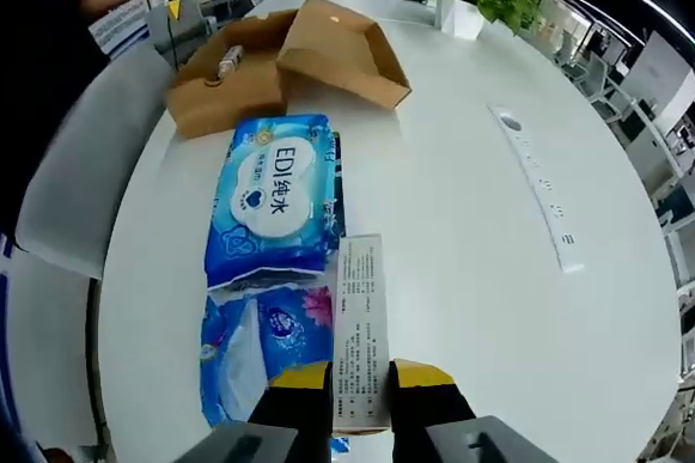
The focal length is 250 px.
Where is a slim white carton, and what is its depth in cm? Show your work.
Position in the image: (361, 328)
Endpoints: (335, 334), (386, 334)
Span in the image = 386 − 335 = 51 px
Physical span ≈ 2.5 cm
Depth = focal length × physical span / span in the image = 250 × 2.5 / 51 = 12.3 cm
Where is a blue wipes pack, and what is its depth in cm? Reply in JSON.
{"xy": [276, 196], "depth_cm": 20.1}
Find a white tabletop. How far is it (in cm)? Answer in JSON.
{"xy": [480, 268], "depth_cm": 22.6}
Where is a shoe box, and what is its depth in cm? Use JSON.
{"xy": [282, 55], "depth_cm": 19.0}
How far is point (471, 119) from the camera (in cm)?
31.4
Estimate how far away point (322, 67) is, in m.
0.212
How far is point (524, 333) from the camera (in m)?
0.203
